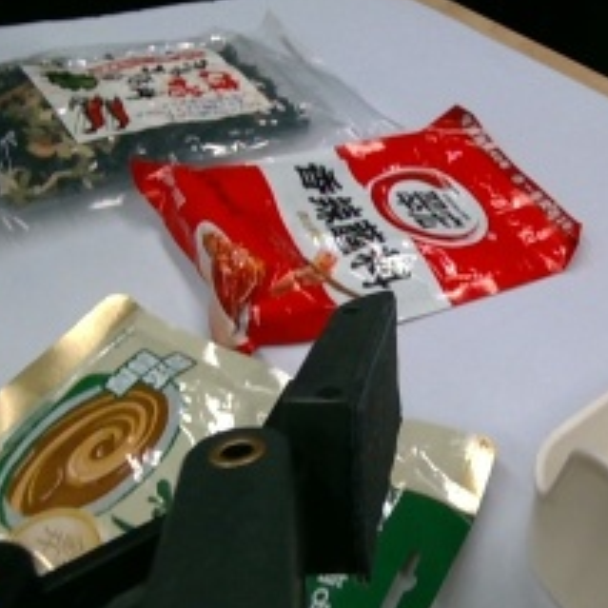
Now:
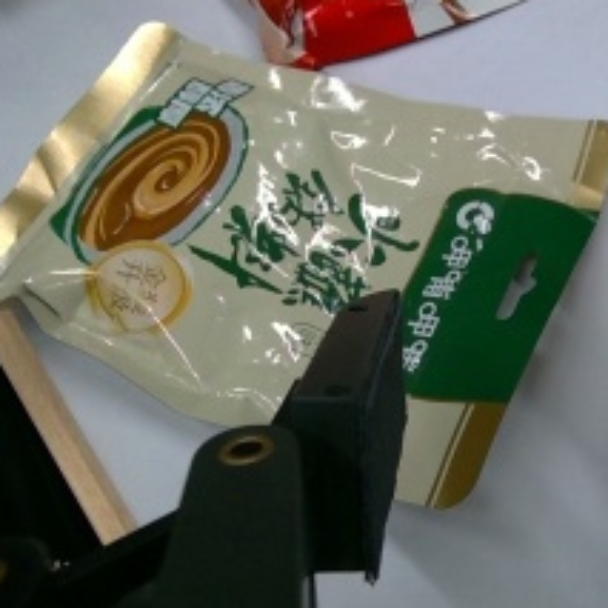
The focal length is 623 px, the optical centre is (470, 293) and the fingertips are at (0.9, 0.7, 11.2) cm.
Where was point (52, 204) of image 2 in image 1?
out of view
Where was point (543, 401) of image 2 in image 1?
out of view
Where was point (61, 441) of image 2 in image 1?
out of view
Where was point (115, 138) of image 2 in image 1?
[60, 399]
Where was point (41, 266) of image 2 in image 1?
out of view
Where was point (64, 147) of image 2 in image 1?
[8, 403]
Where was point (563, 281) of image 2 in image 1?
[440, 580]
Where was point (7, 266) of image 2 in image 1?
out of view
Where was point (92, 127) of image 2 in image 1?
[41, 385]
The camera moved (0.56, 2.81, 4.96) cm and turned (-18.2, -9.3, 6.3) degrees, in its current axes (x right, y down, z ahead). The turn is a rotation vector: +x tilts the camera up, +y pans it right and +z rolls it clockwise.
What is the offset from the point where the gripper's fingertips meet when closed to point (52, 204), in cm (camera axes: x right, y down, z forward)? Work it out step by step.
In image 1: out of view, so can't triangulate
Depth ≈ 19.5 cm
Right of the camera = (x - centre x) × depth / focal length = (52 - 470) × 19.5 / 623 = -13.1 cm
Down from the camera = (y - centre y) × depth / focal length = (204 - 293) × 19.5 / 623 = -2.8 cm
From the fingertips = (right, down, depth) - fingertips = (-13.1, -2.8, 19.5) - (0.9, 0.7, 11.2) = (-14.0, -3.5, 8.3) cm
Between the fingers? no
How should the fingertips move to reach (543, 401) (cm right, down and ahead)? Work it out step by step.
In image 1: out of view, so can't triangulate
Depth ≈ 16.6 cm
Right of the camera = (x - centre x) × depth / focal length = (543 - 470) × 16.6 / 623 = 1.9 cm
Down from the camera = (y - centre y) × depth / focal length = (401 - 293) × 16.6 / 623 = 2.9 cm
From the fingertips = (right, down, depth) - fingertips = (1.9, 2.9, 16.6) - (0.9, 0.7, 11.2) = (1.0, 2.2, 5.4) cm
Between the fingers? no
